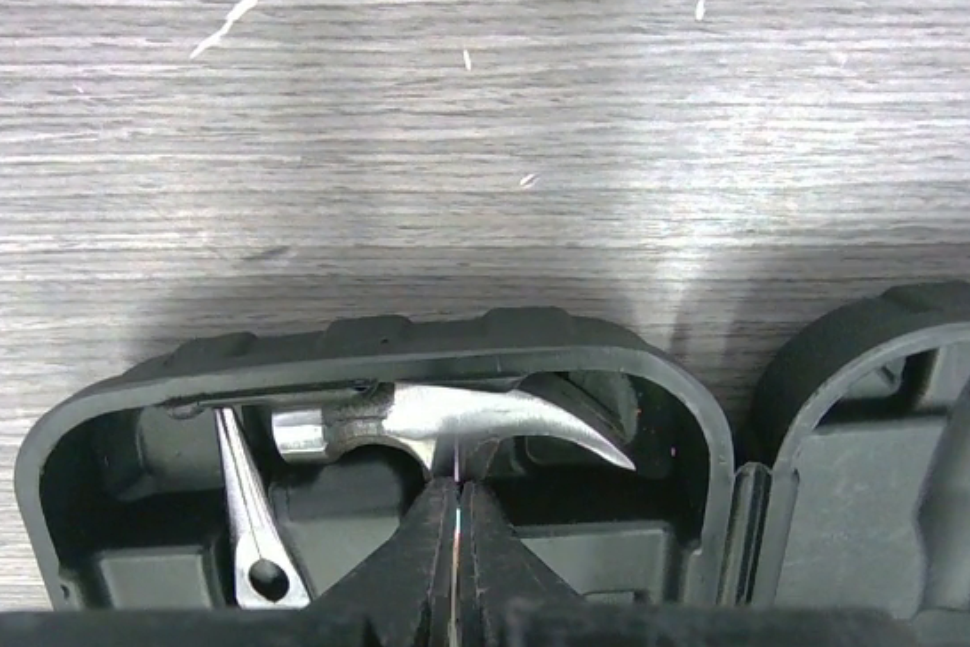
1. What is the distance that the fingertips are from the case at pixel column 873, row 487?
approx 9.7 cm
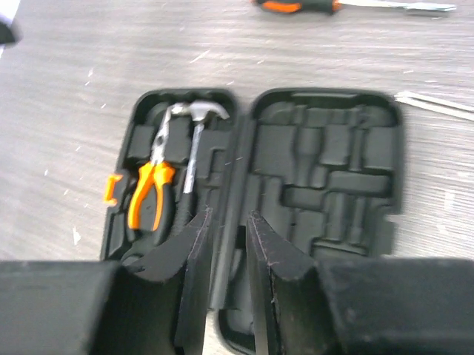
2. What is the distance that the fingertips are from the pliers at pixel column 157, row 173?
approx 20.1 cm
